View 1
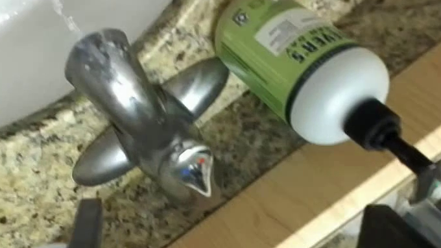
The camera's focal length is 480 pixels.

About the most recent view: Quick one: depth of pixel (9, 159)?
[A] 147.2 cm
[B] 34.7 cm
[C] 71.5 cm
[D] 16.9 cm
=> B
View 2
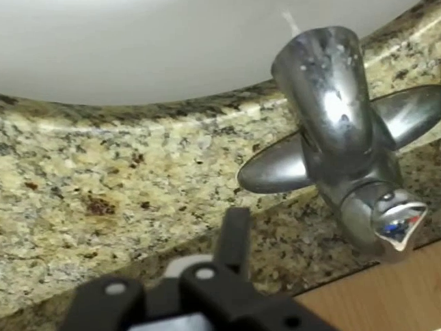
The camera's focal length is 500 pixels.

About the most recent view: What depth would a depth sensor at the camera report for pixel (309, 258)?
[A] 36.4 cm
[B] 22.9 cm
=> A
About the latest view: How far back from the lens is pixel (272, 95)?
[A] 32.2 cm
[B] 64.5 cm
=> A
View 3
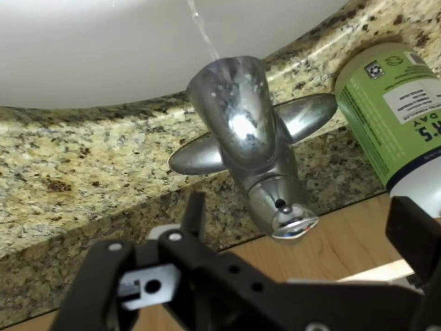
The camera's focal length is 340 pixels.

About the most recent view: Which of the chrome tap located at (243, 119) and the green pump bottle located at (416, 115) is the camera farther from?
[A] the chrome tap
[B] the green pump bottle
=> B
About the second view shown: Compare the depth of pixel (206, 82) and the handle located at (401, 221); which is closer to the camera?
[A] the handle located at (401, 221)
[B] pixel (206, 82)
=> A
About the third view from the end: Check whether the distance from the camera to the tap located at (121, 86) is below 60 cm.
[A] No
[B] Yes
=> B
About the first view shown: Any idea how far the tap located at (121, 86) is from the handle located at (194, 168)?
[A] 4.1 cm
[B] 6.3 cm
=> B
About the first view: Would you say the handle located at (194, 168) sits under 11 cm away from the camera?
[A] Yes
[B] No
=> B
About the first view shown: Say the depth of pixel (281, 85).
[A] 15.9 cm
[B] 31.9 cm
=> B
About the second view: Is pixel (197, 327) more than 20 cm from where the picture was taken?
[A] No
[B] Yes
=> A
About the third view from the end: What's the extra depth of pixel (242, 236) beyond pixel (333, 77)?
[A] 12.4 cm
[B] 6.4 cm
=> B
